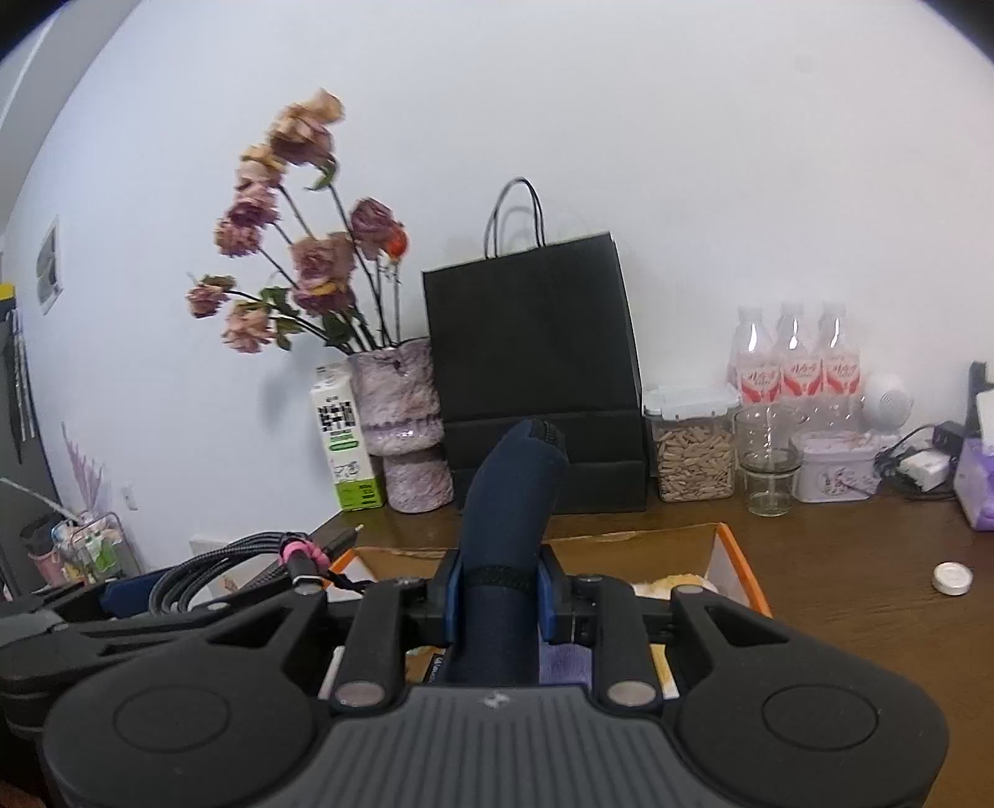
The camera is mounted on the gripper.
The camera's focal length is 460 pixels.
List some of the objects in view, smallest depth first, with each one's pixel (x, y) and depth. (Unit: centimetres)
dried pink flower: [299, 135]; 34.3 cm
open cardboard box: [711, 551]; 34.3 cm
dried pink flower: [254, 204]; 42.9 cm
dried pink flower: [258, 163]; 45.1 cm
clear glass cup: [768, 460]; 47.1 cm
clear plastic bottle: [838, 353]; 47.3 cm
dried pink flower: [373, 223]; 47.8 cm
dried pink flower: [317, 263]; 48.1 cm
clear plastic bottle: [801, 380]; 49.4 cm
clear food container: [692, 429]; 50.6 cm
clear plastic bottle: [754, 370]; 51.1 cm
dried pink flower: [333, 298]; 51.6 cm
dried pink flower: [232, 240]; 52.0 cm
black paper bag: [545, 329]; 53.1 cm
dried pink flower: [248, 328]; 53.9 cm
dried pink flower: [204, 300]; 57.6 cm
marbled flower vase: [397, 398]; 61.3 cm

